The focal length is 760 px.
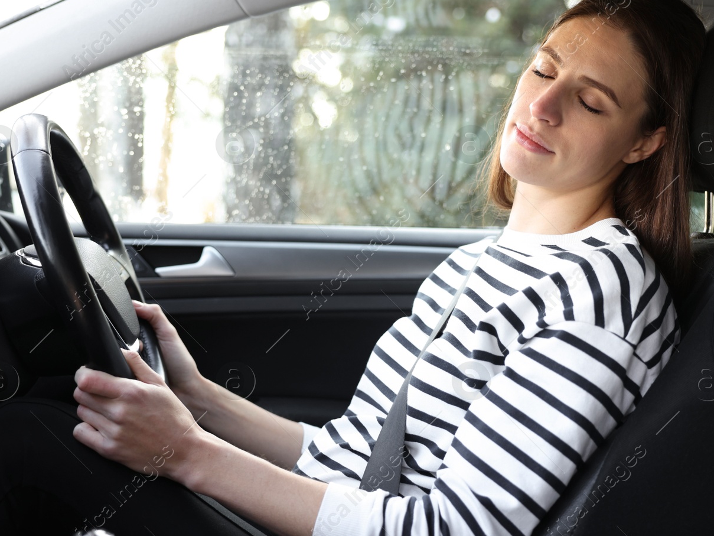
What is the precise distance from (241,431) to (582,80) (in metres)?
0.75

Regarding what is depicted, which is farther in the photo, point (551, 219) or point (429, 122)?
point (429, 122)

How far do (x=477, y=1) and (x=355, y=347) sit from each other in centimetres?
145

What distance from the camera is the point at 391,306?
186cm

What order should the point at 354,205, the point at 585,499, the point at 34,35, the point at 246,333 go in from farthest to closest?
the point at 354,205 → the point at 246,333 → the point at 34,35 → the point at 585,499

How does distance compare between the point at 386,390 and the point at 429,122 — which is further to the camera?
the point at 429,122

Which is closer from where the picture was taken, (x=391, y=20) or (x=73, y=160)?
(x=73, y=160)

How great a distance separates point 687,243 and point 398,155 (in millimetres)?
1691

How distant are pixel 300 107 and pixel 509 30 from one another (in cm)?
90

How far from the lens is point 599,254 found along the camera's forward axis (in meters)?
0.93

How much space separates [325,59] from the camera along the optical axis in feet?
8.24

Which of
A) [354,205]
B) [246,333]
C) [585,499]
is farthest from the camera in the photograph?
[354,205]

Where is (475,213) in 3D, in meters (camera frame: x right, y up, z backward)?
(0.32, 0.15, -2.08)

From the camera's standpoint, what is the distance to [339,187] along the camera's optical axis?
8.17ft

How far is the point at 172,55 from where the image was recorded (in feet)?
7.04

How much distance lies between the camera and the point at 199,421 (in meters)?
1.23

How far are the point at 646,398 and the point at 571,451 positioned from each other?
0.11 meters

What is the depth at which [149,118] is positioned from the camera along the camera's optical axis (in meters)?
2.36

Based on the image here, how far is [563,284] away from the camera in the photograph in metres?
0.92

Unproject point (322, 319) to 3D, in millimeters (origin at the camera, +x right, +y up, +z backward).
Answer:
(-84, -123, -1824)

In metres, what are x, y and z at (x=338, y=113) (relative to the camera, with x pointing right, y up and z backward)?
(-0.07, 0.53, -2.61)

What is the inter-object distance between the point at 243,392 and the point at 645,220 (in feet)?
3.46

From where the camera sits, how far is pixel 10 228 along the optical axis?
5.13ft
